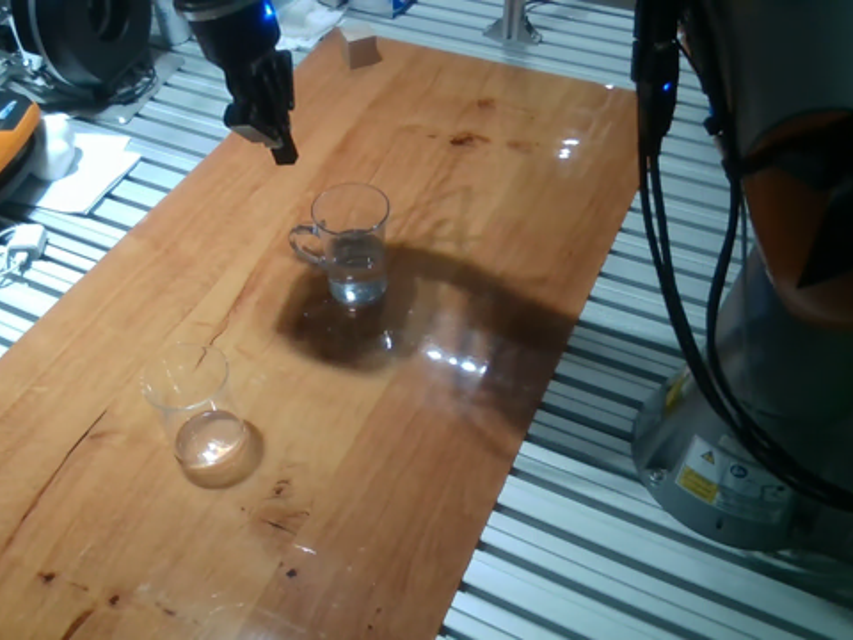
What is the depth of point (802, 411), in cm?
64.7
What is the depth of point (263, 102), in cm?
77.5
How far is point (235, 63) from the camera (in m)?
0.731
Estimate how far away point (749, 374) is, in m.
0.665
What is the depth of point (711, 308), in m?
0.711
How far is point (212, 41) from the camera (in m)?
0.722
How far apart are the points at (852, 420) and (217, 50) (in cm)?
61.5
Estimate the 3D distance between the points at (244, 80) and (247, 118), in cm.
3.4
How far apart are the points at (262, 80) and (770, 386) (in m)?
0.516
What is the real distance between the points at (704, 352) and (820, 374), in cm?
9.1
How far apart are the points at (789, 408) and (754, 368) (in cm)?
4.0
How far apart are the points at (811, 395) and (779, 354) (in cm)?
3.9
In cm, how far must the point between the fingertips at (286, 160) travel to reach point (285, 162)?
2.0
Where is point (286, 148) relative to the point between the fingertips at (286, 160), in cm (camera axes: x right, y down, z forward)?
0.3, -0.8, -2.5
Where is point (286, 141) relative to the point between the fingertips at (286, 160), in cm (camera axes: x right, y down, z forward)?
0.3, -1.5, -2.6
